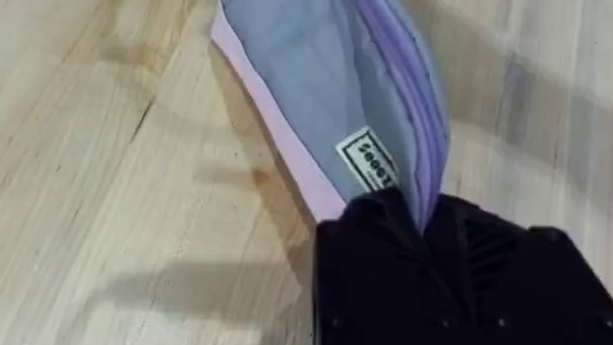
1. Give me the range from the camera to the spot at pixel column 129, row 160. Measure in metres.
It's about 0.281 m away.
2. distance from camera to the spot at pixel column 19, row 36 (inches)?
I'd estimate 11.9 in.
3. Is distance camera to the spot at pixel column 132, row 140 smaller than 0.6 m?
Yes
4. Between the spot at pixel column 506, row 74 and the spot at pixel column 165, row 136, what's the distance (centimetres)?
Looks like 24.8 cm.
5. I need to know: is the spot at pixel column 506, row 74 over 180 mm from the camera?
Yes
